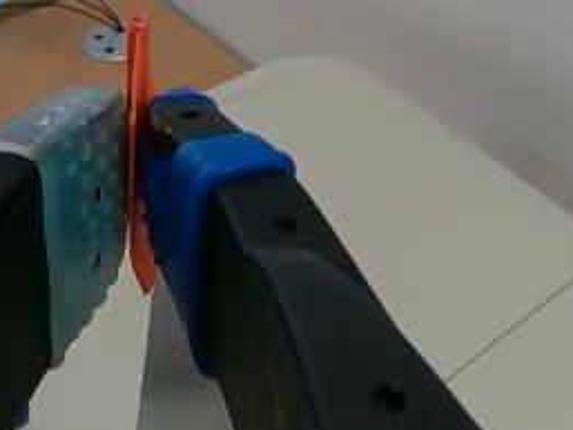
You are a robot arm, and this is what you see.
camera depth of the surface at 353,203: 0.58 m.
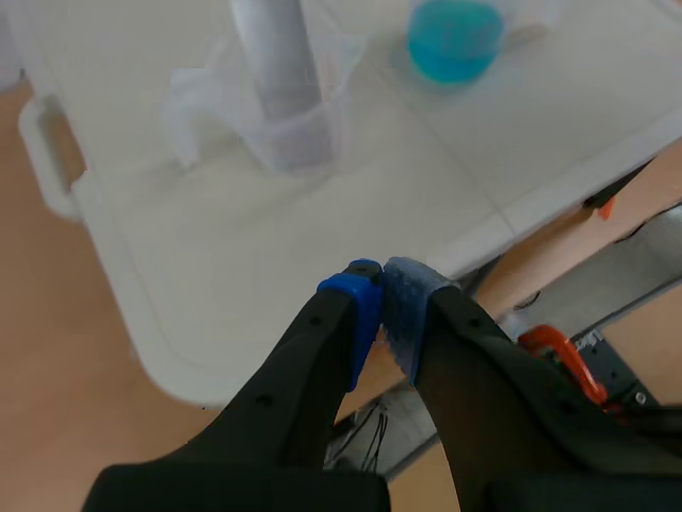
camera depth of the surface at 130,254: 0.30 m.
